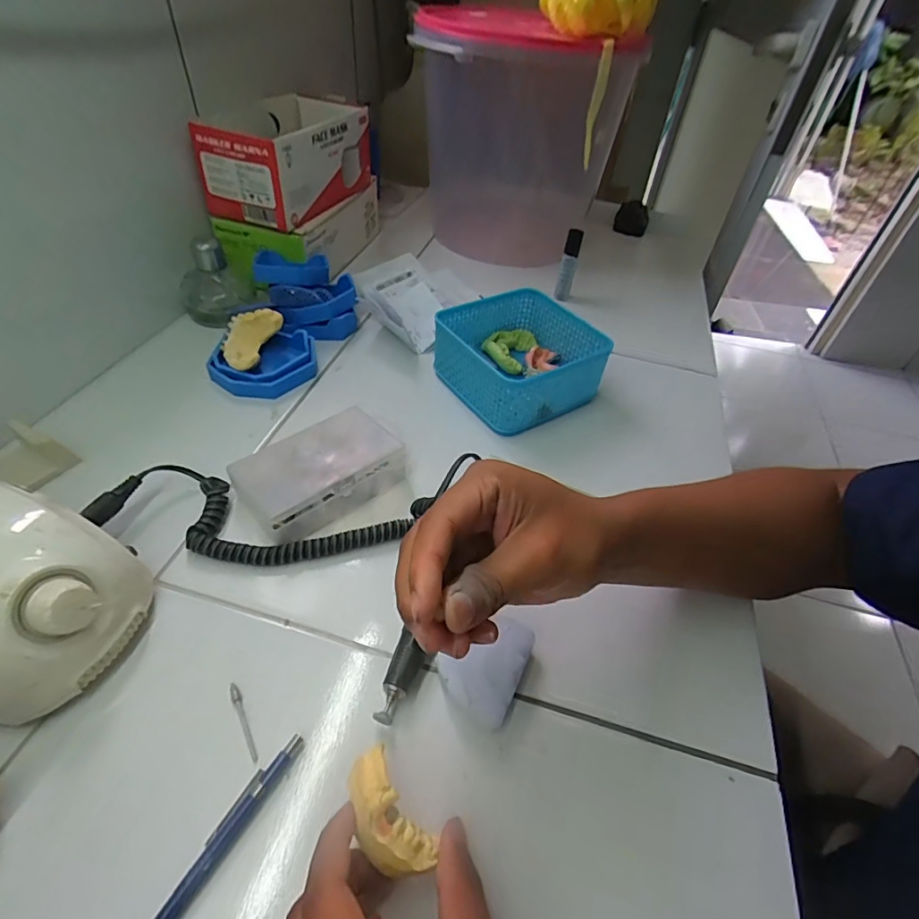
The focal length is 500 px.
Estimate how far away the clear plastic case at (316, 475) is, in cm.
38.9
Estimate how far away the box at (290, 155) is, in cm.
59.6
